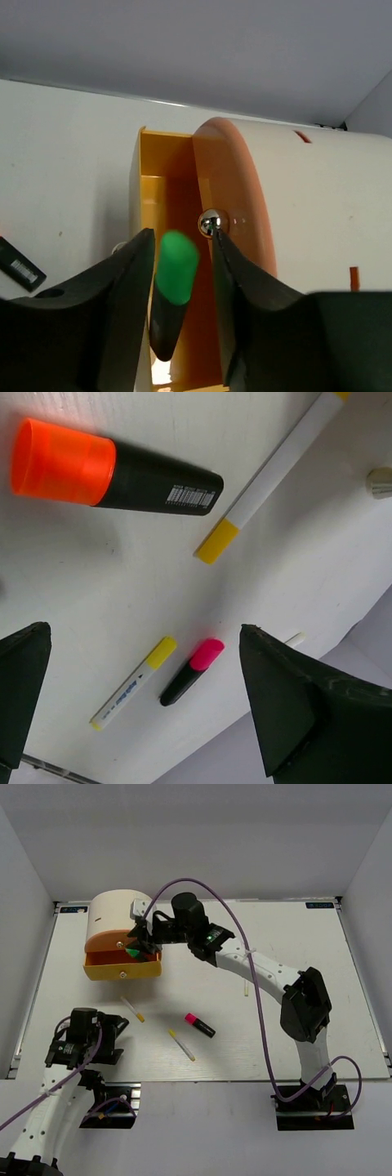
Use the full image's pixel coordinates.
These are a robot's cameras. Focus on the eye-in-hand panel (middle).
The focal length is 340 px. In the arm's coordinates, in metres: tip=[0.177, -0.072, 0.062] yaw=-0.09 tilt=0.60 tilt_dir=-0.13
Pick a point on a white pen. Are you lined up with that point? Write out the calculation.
White pen: pixel (274, 469)
Where the gripper would land if lowered straight down: (90, 560)
Offset right in the picture ≈ 0.118 m
Offset up in the picture ≈ 0.017 m
Picture right, in the arm's axes = (cos(yaw), sin(yaw)) = (cos(-0.09), sin(-0.09)) = (0.996, -0.090)
Picture up, in the arm's axes = (-sin(yaw), cos(yaw)) = (0.090, 0.996)
Move = offset right · picture right + offset up · picture up = 0.118 · (0.996, -0.090) + 0.017 · (0.090, 0.996) = (0.119, 0.006) m
New position = tip + move = (0.177, -0.072) + (0.119, 0.006) = (0.296, -0.066) m
Distance to move = √(0.119² + 0.006²) = 0.119 m
Lined up (within 0.02 m)? 0.119 ≥ 0.02, so no
